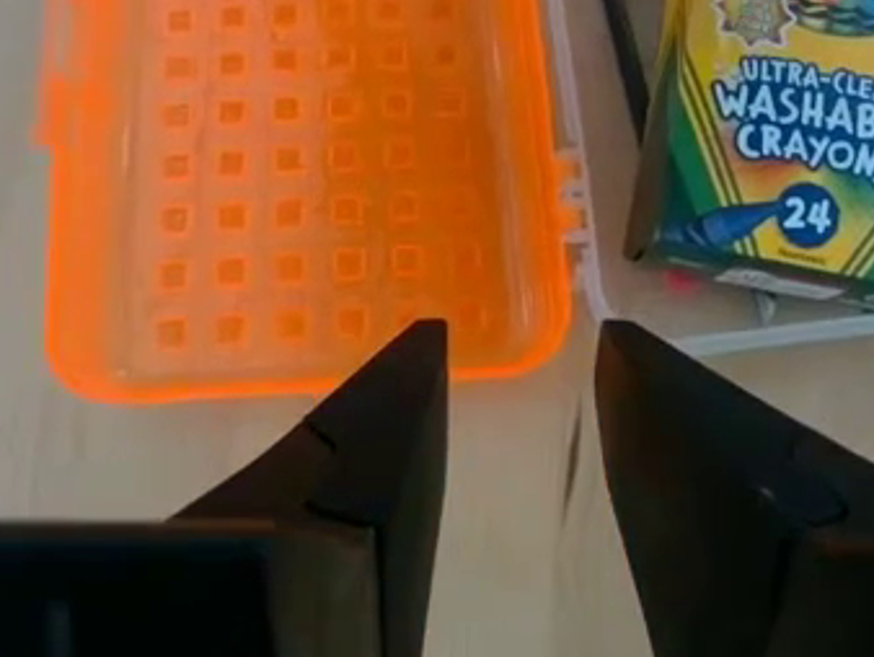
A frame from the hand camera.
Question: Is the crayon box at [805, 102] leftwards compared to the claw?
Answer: No

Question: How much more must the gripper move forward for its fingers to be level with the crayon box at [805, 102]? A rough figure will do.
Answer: Close to 11 centimeters.

